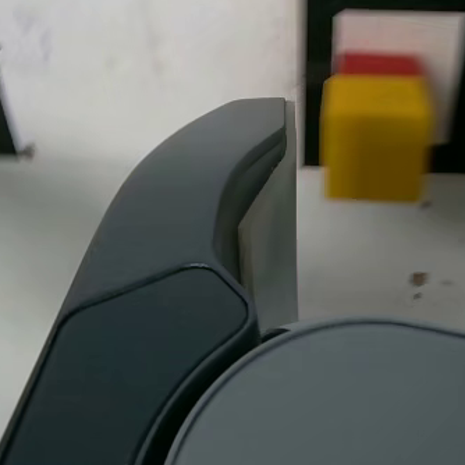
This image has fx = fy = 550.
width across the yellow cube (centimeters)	4.3
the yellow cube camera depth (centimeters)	21.2
